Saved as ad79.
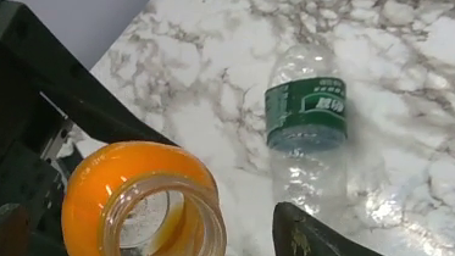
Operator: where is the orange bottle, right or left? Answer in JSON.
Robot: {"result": "left"}
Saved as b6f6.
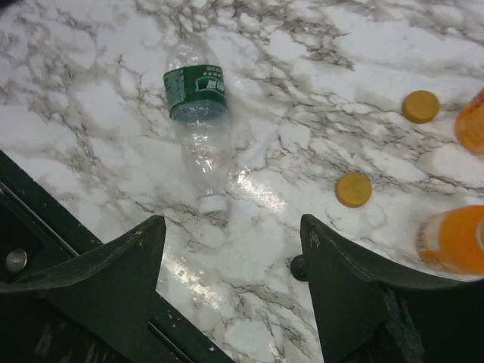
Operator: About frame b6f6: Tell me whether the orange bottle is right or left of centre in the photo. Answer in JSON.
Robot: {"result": "right"}
